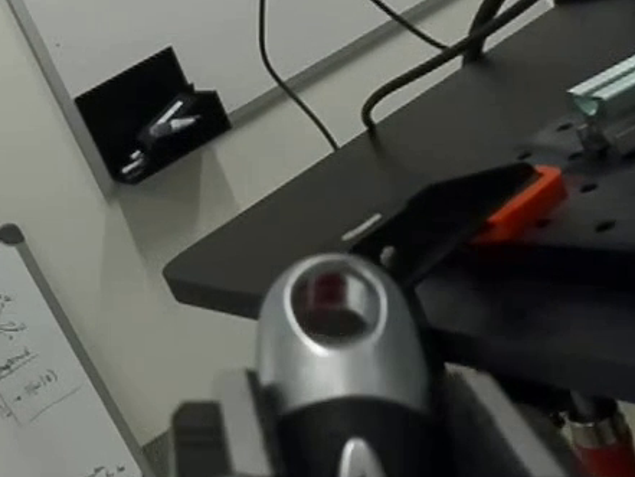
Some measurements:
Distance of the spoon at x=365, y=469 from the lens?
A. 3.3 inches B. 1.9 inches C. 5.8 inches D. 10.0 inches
C. 5.8 inches
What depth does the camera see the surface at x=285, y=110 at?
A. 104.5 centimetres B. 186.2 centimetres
B. 186.2 centimetres
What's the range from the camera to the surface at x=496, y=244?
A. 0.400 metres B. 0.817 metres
A. 0.400 metres
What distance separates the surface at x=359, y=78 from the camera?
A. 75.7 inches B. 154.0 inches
A. 75.7 inches
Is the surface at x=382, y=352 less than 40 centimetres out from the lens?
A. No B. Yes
B. Yes
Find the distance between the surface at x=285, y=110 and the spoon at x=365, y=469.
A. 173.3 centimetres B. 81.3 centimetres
A. 173.3 centimetres
